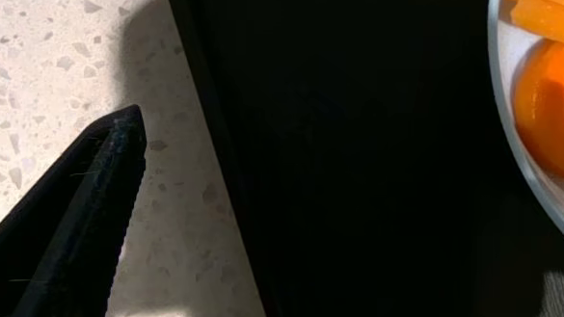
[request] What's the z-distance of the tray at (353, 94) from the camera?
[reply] about 6.7 inches
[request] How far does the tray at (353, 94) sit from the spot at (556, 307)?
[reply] about 3.3 inches
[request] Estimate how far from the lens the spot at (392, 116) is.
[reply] about 6.7 inches
